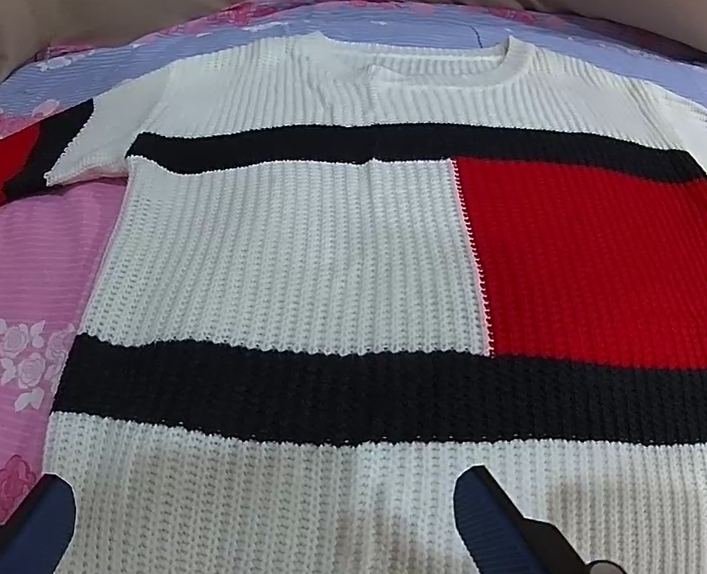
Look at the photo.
<question>What's the distance from my viewpoint to the point at column 687, row 338? Reply in plain English.</question>
<answer>The depth is 24.4 cm.</answer>
<question>How far would I have to move to get from the point at column 233, row 143 to the point at column 687, row 338 in a straight line? Reply in plain English.</question>
<answer>They're about 32.9 cm apart.</answer>
<question>Tell me how far into the scene the point at column 283, row 375 sits, measured from the camera. Reply in plain English.</question>
<answer>The depth is 23.0 cm.</answer>
<question>Tell me the distance from the viewpoint to the point at column 527, row 529. Reply in plain English.</question>
<answer>Roughly 8.6 cm.</answer>
<question>How much distance separates the camera from the point at column 233, row 143? Reply in plain English.</question>
<answer>Close to 34.9 cm.</answer>
